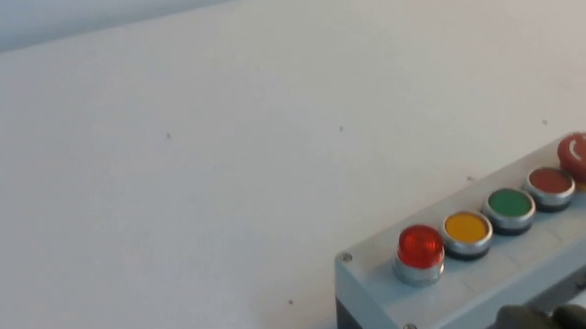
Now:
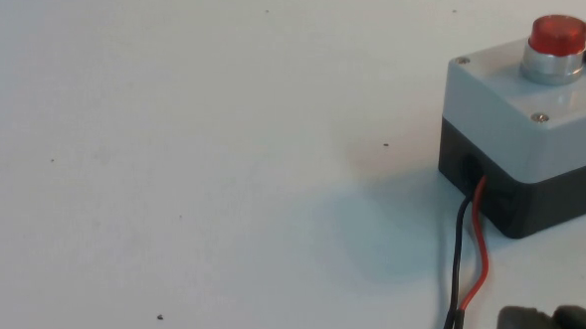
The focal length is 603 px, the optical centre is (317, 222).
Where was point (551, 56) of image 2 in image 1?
[416, 268]
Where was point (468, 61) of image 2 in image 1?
[350, 258]
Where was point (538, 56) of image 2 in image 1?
[406, 267]
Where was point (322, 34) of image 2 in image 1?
[221, 165]
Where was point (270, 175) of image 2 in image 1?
out of view
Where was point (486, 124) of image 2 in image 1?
[370, 319]
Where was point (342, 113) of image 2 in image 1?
[248, 264]
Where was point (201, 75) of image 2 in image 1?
[108, 225]
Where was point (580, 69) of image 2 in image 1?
[440, 271]
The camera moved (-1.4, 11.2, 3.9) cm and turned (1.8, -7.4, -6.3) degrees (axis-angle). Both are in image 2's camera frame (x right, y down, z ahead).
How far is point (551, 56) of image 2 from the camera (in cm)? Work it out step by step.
Same point in image 1: (416, 268)
Lens distortion: small
With the camera's turn undone = (416, 268) rotated by (-1.8, 7.4, 6.3) degrees = (491, 304)
Parallax in y = 304 - 56 = 248 px
Pixels from centre = 304 - 222 = 82 px
Depth = (focal length × move down - pixels from centre × move ahead) / parallax = (603 × 11.2 - 82 × 3.9) / 248 = (6753.6 - 319.8) / 248 = 6433.8 / 248 = 25.9 cm
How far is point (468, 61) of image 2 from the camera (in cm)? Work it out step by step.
Same point in image 1: (350, 258)
Lens distortion: small
With the camera's turn undone = (350, 258) rotated by (-1.8, 7.4, 6.3) degrees = (424, 286)
Parallax in y = 286 - 61 = 225 px
Pixels from centre = 286 - 222 = 64 px
Depth = (focal length × move down - pixels from centre × move ahead) / parallax = (603 × 11.2 - 64 × 3.9) / 225 = (6753.6 - 249.6) / 225 = 6504 / 225 = 28.9 cm
